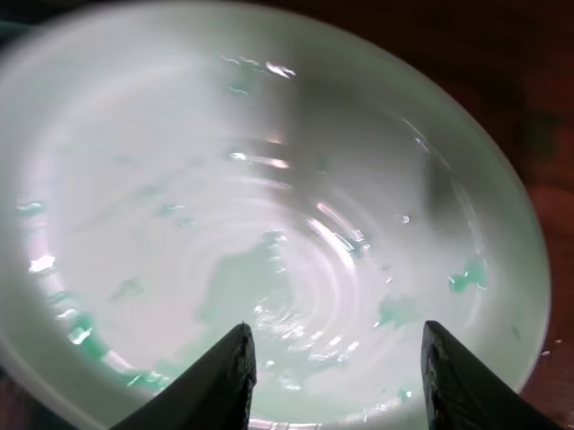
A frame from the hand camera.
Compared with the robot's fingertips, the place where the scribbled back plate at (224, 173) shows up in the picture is higher.
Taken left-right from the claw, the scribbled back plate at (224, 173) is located 0.04 m left.
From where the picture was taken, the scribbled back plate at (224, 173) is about 0.14 m away.
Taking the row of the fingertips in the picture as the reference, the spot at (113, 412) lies below it.
